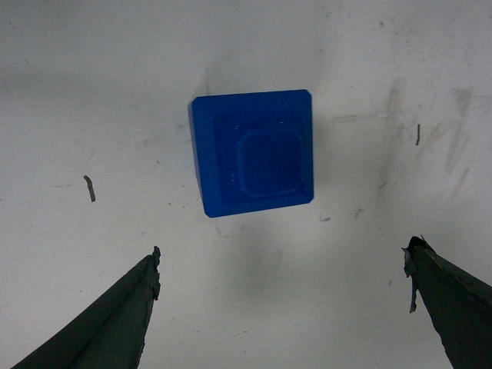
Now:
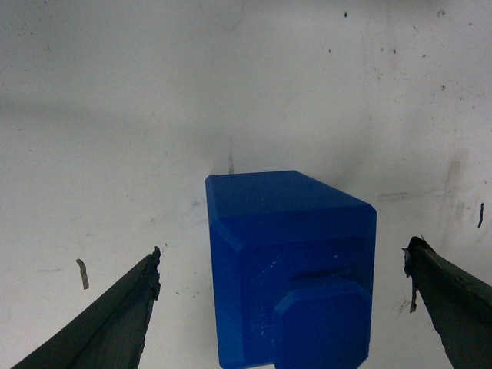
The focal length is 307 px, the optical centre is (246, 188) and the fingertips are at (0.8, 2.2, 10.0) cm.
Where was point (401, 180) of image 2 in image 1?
[351, 104]
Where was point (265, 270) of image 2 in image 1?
[232, 132]
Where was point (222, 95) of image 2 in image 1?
[197, 33]
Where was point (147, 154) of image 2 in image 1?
[137, 84]
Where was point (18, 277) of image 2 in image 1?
[36, 192]
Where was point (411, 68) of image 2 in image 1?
[354, 6]
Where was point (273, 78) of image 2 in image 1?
[239, 18]
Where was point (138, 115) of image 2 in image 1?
[128, 50]
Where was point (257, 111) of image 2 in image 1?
[227, 46]
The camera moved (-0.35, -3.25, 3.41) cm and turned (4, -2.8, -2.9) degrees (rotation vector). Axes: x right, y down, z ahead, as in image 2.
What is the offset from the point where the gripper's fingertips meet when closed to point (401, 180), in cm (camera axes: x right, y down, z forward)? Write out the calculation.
In image 1: (351, 104)
Lens distortion: small
Without the rotation = (351, 104) rotated by (-4, 2.8, 2.9) degrees = (370, 131)
Disparity in y = 131 − 180 = -49 px
Pixels from centre = 131 − 188 = -57 px
Depth = (focal length × move down − pixels from centre × move ahead) ÷ disparity = (307 × (-3.25) − (-57) × 3.41) ÷ (-49) = (-997.75 − (-194.37)) ÷ (-49) = -803.38 ÷ (-49) = 16.4 cm
Right of the camera = (x − centre x) × depth ÷ focal length = (401 − 246) × 16.4 ÷ 307 = 8.3 cm
Down from the camera = (y − centre y) × depth ÷ focal length = (180 − 188) × 16.4 ÷ 307 = -0.4 cm
From the fingertips = (right, down, depth) − fingertips = (8.3, -0.4, 16.4) − (0.8, 2.2, 10.0) = (7.5, -2.6, 6.4) cm
Between the fingers? no
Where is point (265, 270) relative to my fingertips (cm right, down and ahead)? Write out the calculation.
In image 1: (232, 132)
Lens distortion: small
Without the rotation = (232, 132) rotated by (-4, 2.8, 2.9) degrees = (249, 154)
Disparity in y = 154 − 270 = -116 px
Pixels from centre = 154 − 188 = -34 px
Depth = (focal length × move down − pixels from centre × move ahead) ÷ disparity = (307 × (-3.25) − (-34) × 3.41) ÷ (-116) = (-997.75 − (-115.94)) ÷ (-116) = -881.81 ÷ (-116) = 7.6 cm
Right of the camera = (x − centre x) × depth ÷ focal length = (265 − 246) × 7.6 ÷ 307 = 0.5 cm
Down from the camera = (y − centre y) × depth ÷ focal length = (270 − 188) × 7.6 ÷ 307 = 2.0 cm
From the fingertips = (right, down, depth) − fingertips = (0.5, 2.0, 7.6) − (0.8, 2.2, 10.0) = (-0.3, -0.2, -2.4) cm
Between the fingers? maybe
